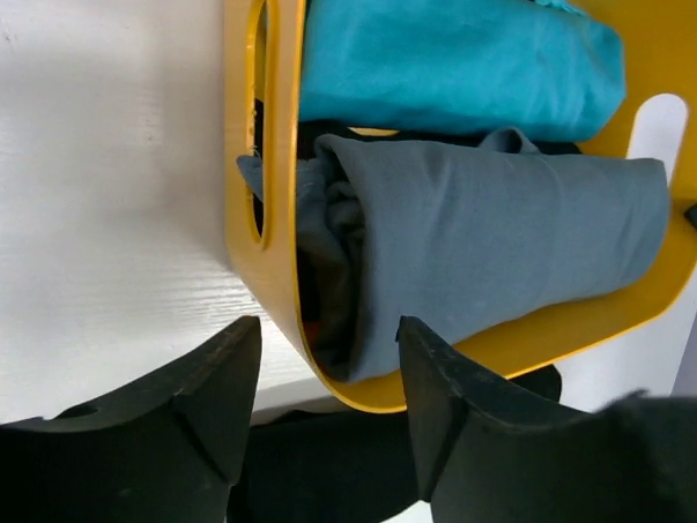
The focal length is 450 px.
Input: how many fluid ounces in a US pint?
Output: 16 fluid ounces
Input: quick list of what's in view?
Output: yellow bin, folded cloths, gripper jaws, white surface
Input: Compute the depth of pixel (318, 290) in camera coordinates. Report lengths in cm. Leave out the unit.
Output: 17.9
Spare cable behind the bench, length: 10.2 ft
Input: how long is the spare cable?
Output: The spare cable is 10.2 ft long.
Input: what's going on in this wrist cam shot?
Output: A gripper with two dark jaws is positioned over the edge of a container holding folded fabric, on a pale surface.
Input: In this picture, how far from the camera is the teal t-shirt at (449, 53)? Report lengths in cm. Leave out the unit.
Output: 22.5
Input: what depth is the grey-blue cloth roll at (504, 232) at
Report lengths in cm. Leave out the unit.
Output: 20.4
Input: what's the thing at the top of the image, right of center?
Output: It's a folded piece of teal fabric.
Input: What's the straight distance from the teal t-shirt at (449, 53) over to the grey-blue cloth roll at (504, 232)? Report lengths in cm. Leave out the unit.
Output: 9.4
